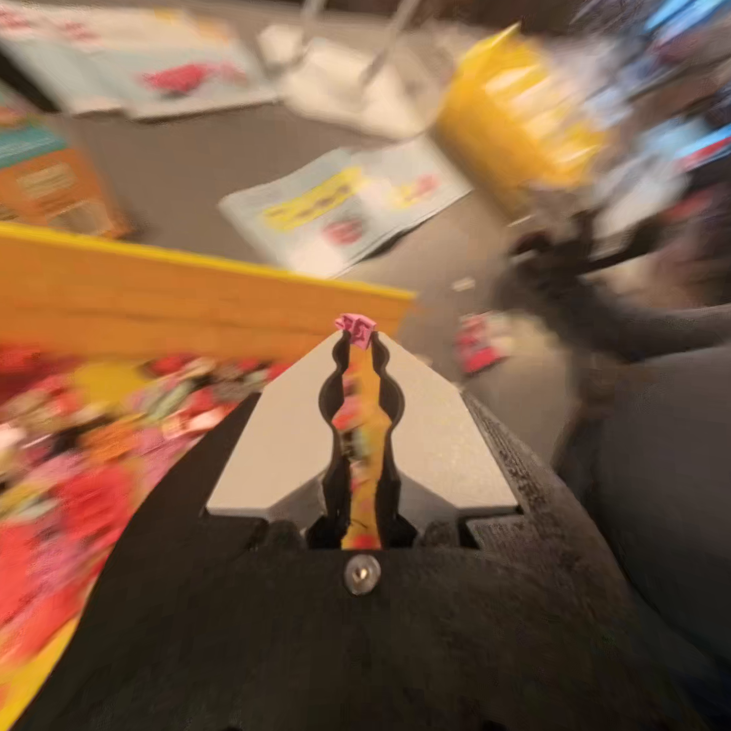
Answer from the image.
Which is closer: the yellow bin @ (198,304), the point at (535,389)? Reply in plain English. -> The nearer one is the yellow bin @ (198,304).
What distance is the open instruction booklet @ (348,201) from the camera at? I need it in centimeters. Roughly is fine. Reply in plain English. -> That's 36 centimetres.
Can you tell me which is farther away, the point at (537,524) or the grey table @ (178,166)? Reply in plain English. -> The grey table @ (178,166) is further.
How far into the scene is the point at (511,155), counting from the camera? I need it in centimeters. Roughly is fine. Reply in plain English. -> Around 53 centimetres.
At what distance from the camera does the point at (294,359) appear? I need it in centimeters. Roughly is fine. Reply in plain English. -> Depth: 27 centimetres.
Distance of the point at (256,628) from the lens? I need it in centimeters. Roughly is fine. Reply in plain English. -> Depth: 4 centimetres.
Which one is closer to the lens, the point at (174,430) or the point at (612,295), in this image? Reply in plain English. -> The nearer one is the point at (174,430).
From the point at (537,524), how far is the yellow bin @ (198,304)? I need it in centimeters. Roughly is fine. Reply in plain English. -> Straight line: 19 centimetres.
